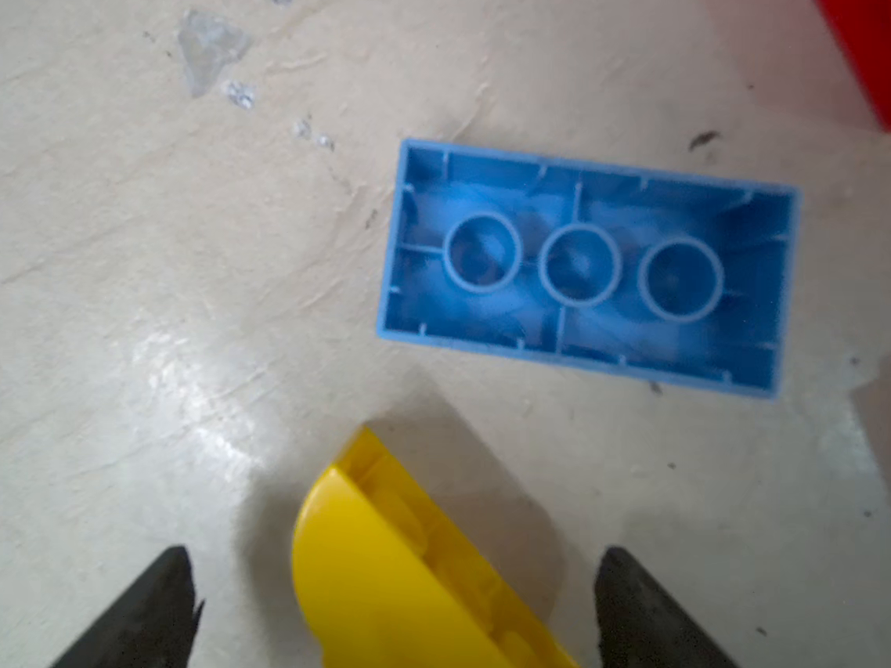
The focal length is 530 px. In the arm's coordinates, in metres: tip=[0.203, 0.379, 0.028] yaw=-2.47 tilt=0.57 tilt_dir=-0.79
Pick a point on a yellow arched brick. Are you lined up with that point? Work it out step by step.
Yellow arched brick: at (425, 626)
Spot straight below the gripper: (398, 596)
Offset right in the image ~ 0.005 m
Offset up in the image ~ 0.001 m
Image right, in the arm's axes = (cos(yaw), sin(yaw)) = (cos(-2.47), sin(-2.47)) = (-0.783, -0.622)
Image up, in the arm's axes = (-sin(yaw), cos(yaw)) = (0.622, -0.783)
Move = offset right * image right + offset up * image up = 0.005 * (-0.783, -0.622) + 0.001 * (0.622, -0.783) = (-0.003, -0.004) m
New position = tip + move = (0.203, 0.379) + (-0.003, -0.004) = (0.200, 0.375) m
Distance to move = sqrt((-0.003)**2 + (-0.004)**2) = 0.005 m
Lined up (within 0.02 m)? 0.005 < 0.02, so yes
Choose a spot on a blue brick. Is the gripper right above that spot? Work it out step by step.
Blue brick: at (589, 267)
Spot straight below the gripper: (398, 596)
Offset right in the image ~ 0.034 m
Offset up in the image ~ 0.055 m
Image right, in the arm's axes = (cos(yaw), sin(yaw)) = (cos(-2.47), sin(-2.47)) = (-0.783, -0.622)
Image up, in the arm's axes = (-sin(yaw), cos(yaw)) = (0.622, -0.783)
Move = offset right * image right + offset up * image up = 0.034 * (-0.783, -0.622) + 0.055 * (0.622, -0.783) = (0.008, -0.064) m
New position = tip + move = (0.203, 0.379) + (0.008, -0.064) = (0.211, 0.315) m
Distance to move = sqrt(0.008**2 + (-0.064)**2) = 0.064 m
Lined up (within 0.02 m)? 0.064 >= 0.02, so no
